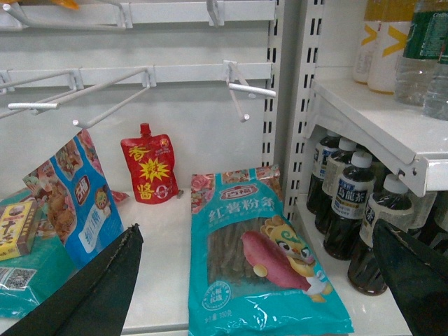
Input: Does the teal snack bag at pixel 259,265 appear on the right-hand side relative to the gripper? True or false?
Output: true
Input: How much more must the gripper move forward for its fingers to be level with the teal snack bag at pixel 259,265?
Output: 8 in
